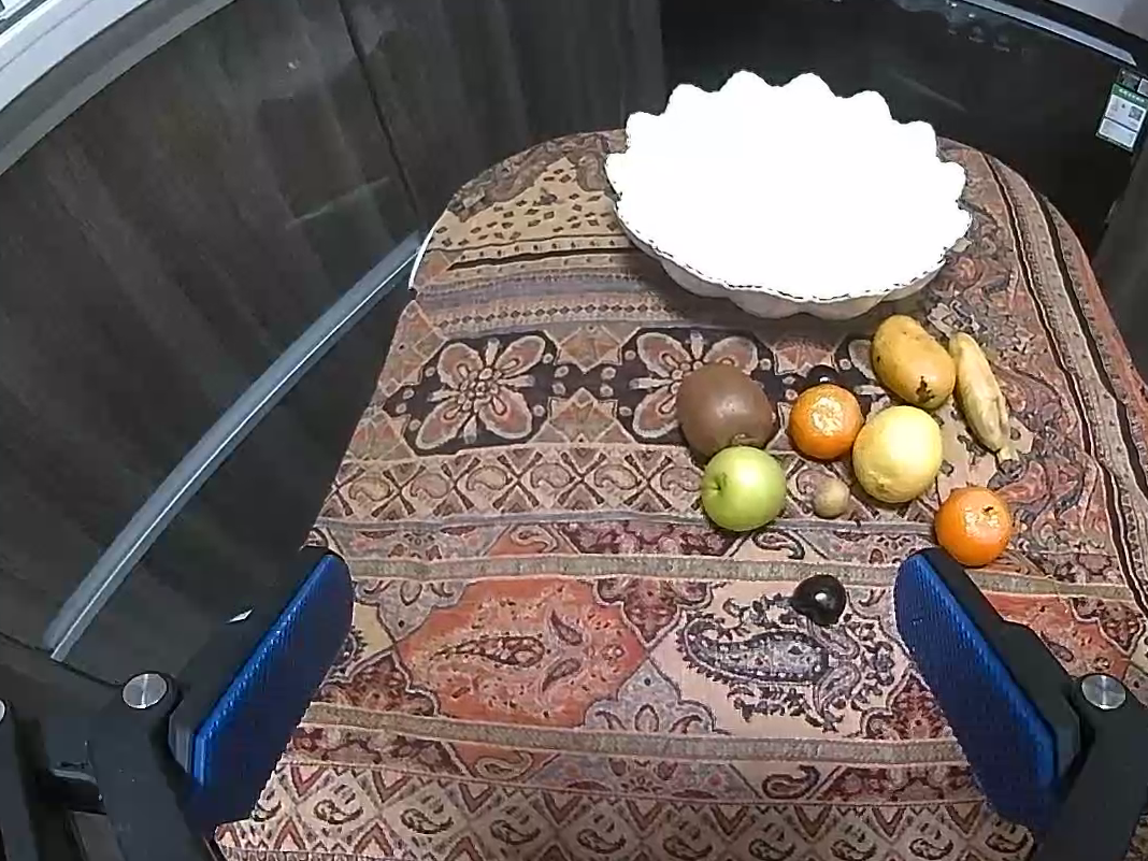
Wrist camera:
Given a maximum jaw aperture of 100 millimeters, is the green apple at x=742, y=488 too wide to be grasped between the jaws? Answer yes or no.
Answer: No.
The pale banana-like fruit at x=977, y=391 stays put; if you carried the white scalloped bowl at x=787, y=199 there, would you move it right or left across the image?
Answer: Right.
Against the small dark fruit at x=818, y=599 as a reference, what is the depth of the white scalloped bowl at x=787, y=199 relative to the camera? Answer farther or closer.
Answer: Farther.
Is the yellow lemon at x=898, y=453 sitting left or right of the kiwi at x=725, y=409 in the photo?
Answer: Right.
left or right: which way does the pale banana-like fruit at x=977, y=391 go to reach the green apple at x=742, y=488?
Answer: Left.
Along the camera's axes, how far is it from the pale banana-like fruit at x=977, y=391 to the small dark fruit at x=818, y=599 in each of left/right, up/down and forward/back?
Answer: Left: 128 millimeters; down: 106 millimeters; back: 65 millimeters.
When the white scalloped bowl at x=787, y=199 is moved to the pale banana-like fruit at x=977, y=391, is the motion up or down in the image?
Answer: Down.
